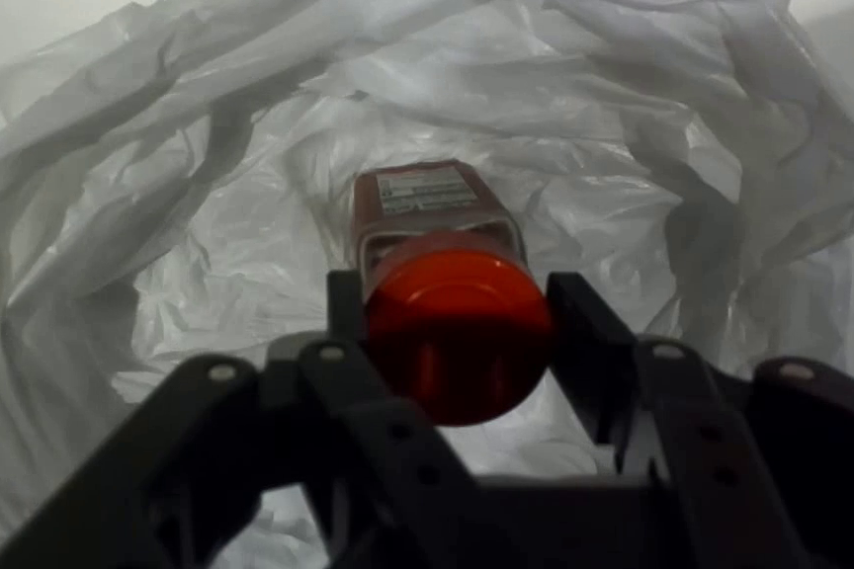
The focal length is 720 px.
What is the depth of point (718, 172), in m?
0.256
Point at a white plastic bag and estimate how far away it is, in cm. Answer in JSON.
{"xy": [517, 51], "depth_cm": 24.7}
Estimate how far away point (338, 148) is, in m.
0.258
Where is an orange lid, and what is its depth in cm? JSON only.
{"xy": [456, 305], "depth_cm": 15.6}
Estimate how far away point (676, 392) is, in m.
0.109
